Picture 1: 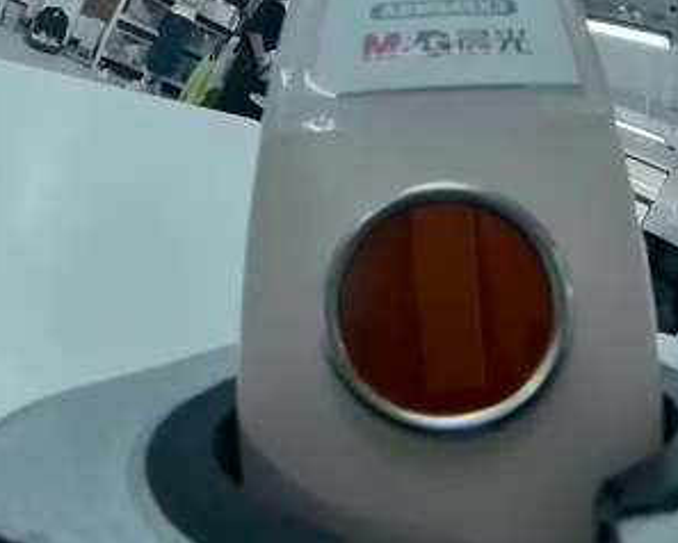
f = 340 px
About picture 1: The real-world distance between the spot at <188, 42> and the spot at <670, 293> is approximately 4.74 meters.
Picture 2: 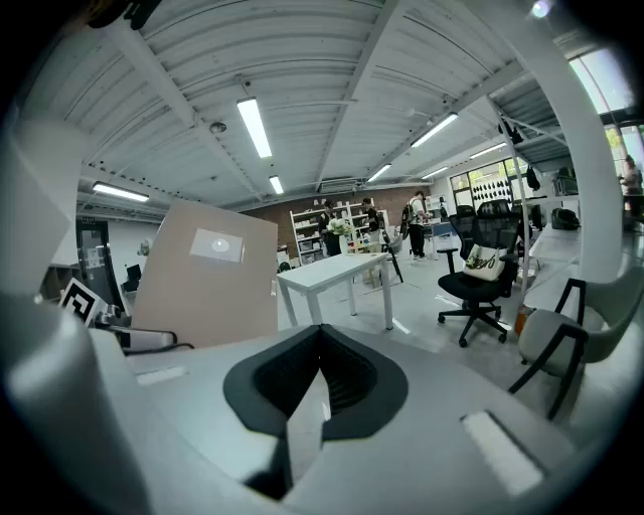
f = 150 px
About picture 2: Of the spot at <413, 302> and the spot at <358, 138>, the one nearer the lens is the spot at <413, 302>.
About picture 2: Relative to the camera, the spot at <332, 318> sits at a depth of 1.84 meters.
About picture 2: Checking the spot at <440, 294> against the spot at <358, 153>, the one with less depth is the spot at <440, 294>.
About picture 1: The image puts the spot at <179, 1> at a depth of 3.02 meters.
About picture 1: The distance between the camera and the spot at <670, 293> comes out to 1.06 meters.
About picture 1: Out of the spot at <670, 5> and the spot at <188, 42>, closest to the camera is the spot at <670, 5>.
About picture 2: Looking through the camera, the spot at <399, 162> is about 4.19 meters away.
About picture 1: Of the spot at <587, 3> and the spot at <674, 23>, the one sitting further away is the spot at <587, 3>.
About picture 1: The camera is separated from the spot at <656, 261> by 1.12 meters.
